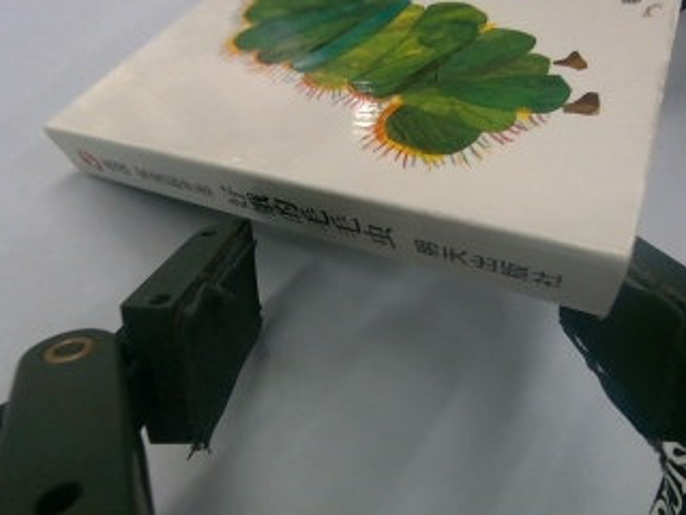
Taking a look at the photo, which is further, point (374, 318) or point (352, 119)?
point (374, 318)

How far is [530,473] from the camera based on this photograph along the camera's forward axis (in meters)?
0.107

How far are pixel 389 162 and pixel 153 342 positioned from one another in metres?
0.049

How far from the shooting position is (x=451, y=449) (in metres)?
0.108

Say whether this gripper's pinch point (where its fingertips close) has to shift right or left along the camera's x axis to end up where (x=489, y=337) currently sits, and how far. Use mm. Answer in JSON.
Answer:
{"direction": "right", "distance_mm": 20}

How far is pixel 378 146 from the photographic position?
0.088 m

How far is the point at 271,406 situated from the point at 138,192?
0.205 ft

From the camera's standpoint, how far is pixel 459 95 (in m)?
0.092

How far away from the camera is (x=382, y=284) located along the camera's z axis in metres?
0.125

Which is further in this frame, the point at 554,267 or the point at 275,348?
the point at 275,348

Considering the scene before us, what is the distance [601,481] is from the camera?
10.7 cm

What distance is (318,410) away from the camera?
0.357ft

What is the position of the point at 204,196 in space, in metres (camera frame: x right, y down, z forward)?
(-0.029, -0.013, 0.103)

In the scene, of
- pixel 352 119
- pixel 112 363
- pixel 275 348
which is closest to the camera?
pixel 112 363

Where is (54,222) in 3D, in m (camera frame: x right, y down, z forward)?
(-0.072, -0.009, 0.123)

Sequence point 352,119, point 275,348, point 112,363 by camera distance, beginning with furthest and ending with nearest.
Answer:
point 275,348 > point 352,119 > point 112,363

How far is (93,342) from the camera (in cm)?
6.8

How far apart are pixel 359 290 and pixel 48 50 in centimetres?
12.2

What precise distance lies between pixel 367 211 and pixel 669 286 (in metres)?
0.050

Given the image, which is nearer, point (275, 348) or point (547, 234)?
point (547, 234)

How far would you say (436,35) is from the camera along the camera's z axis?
0.107 meters

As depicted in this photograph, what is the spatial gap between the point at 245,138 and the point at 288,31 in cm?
4.3

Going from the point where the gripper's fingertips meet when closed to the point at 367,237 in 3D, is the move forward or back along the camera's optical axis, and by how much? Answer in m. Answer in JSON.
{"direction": "back", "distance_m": 0.023}

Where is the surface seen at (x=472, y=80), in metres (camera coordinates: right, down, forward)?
(0.027, -0.037, 0.095)

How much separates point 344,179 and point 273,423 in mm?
58

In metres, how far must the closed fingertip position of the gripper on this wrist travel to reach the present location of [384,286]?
0.018

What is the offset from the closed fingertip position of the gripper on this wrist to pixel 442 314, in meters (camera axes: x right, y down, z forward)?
(0.008, 0.013, 0.013)
